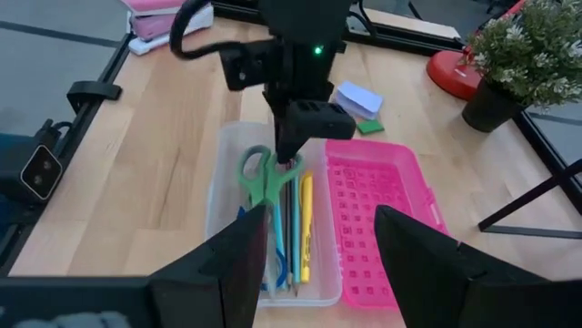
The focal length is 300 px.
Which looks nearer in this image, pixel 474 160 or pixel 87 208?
pixel 87 208

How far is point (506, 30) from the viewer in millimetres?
417

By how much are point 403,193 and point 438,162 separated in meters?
0.109

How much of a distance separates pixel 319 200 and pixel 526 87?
34.3 cm

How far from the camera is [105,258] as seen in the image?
0.914ft

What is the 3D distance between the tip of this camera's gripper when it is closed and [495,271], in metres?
0.058

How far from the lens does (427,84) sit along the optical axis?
59.3 cm

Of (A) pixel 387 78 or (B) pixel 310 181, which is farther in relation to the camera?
(A) pixel 387 78

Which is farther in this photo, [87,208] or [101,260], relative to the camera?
[87,208]

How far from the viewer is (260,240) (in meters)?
0.090

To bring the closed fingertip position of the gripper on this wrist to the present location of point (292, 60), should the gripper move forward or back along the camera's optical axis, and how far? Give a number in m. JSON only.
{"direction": "forward", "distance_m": 0.154}

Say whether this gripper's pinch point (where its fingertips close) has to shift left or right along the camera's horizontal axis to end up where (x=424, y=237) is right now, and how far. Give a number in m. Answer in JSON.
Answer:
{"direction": "right", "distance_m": 0.024}

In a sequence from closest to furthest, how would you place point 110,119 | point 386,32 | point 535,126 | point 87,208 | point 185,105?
point 87,208, point 110,119, point 185,105, point 535,126, point 386,32

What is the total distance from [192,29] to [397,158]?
1.350 ft

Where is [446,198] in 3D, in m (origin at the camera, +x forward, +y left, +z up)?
(0.418, -0.220, -0.046)

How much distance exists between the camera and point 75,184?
317mm

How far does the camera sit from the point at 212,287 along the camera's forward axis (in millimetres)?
54

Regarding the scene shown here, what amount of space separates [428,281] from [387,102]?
498mm

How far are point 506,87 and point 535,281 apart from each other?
497 millimetres

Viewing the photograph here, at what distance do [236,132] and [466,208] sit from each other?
13.24 inches

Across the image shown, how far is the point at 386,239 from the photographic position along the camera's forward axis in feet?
0.313

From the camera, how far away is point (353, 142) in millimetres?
400

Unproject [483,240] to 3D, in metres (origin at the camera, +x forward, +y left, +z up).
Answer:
(0.385, -0.251, -0.097)

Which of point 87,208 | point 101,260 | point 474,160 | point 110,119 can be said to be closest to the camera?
point 101,260

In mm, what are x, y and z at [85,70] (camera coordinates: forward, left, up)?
(1535, 1082, 500)

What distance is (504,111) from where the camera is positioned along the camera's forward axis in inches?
19.10

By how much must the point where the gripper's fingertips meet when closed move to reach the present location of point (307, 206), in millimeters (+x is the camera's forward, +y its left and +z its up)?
(234, -8, -28)
